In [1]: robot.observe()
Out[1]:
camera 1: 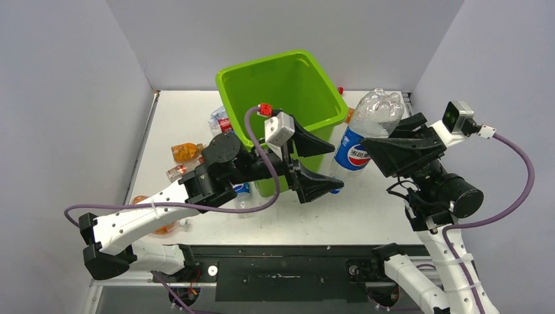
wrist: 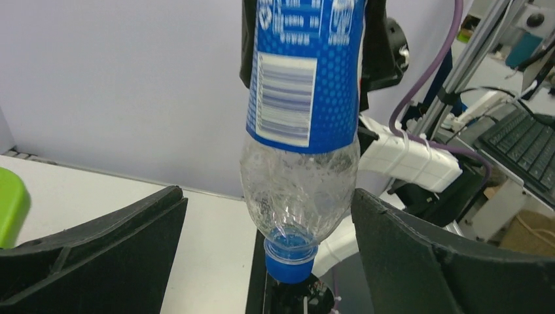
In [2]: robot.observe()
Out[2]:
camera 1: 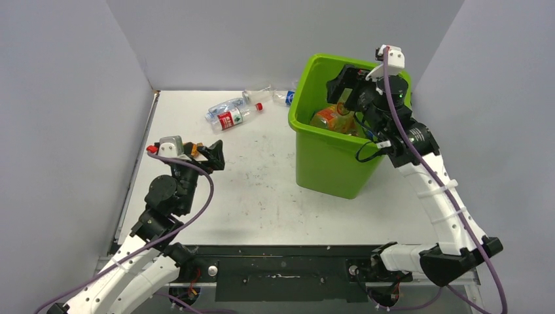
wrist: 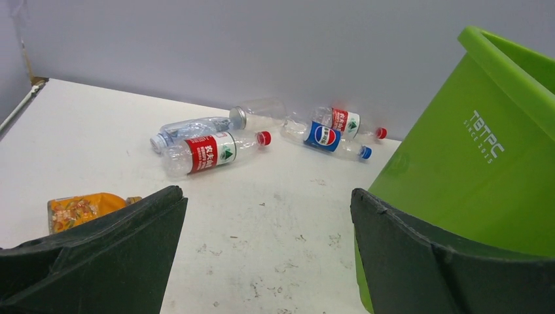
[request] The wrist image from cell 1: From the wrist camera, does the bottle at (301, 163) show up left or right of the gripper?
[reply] right
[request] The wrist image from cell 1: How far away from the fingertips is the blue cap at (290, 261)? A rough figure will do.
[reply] 0.04 meters
